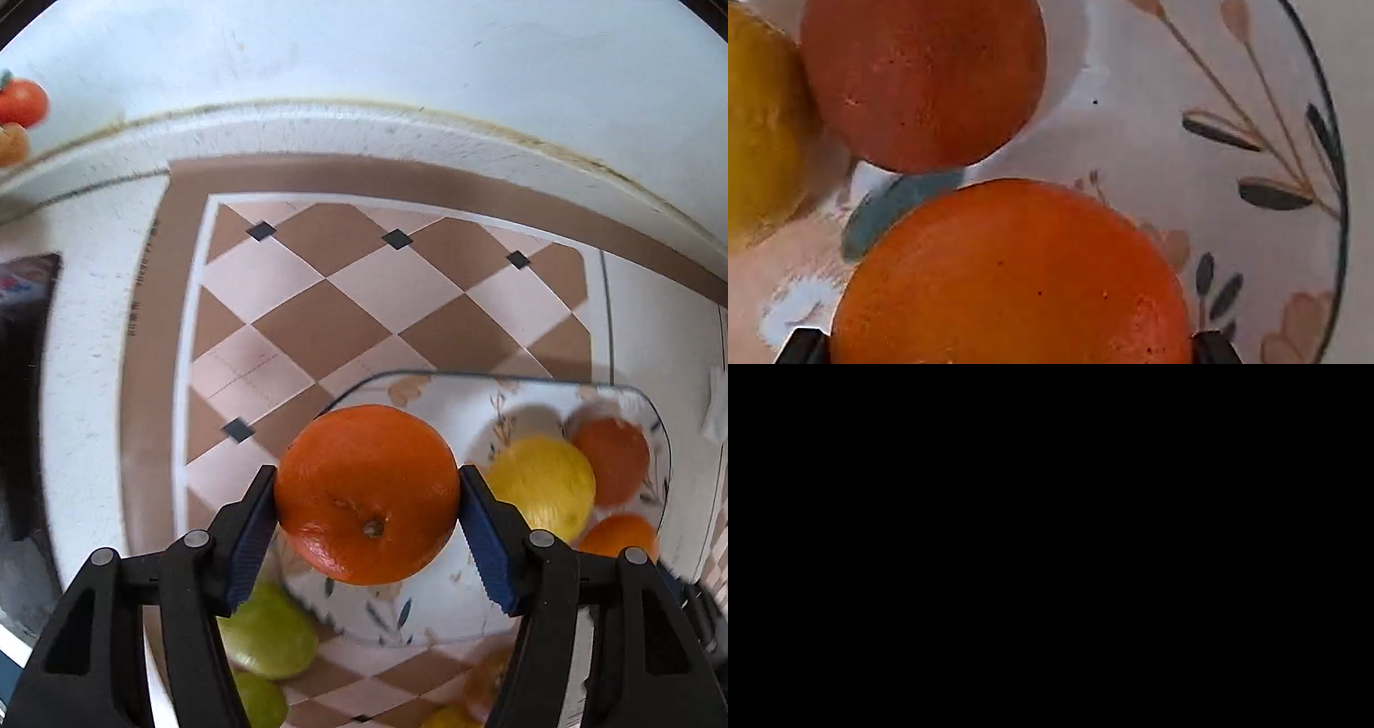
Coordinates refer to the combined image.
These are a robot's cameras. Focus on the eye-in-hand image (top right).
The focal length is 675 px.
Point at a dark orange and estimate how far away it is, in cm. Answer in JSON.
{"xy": [925, 45], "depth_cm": 12.5}
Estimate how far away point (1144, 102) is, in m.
0.16
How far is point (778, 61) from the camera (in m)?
0.14
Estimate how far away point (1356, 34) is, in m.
0.16
